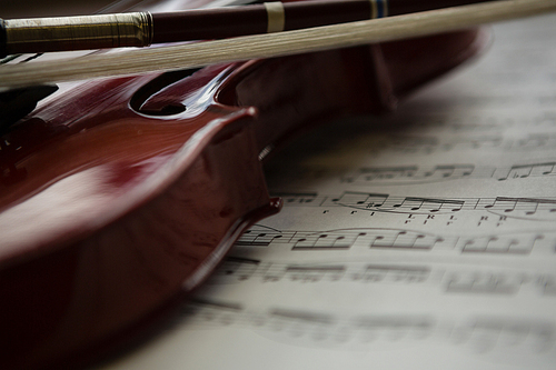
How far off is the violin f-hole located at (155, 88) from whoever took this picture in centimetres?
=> 28.1 cm
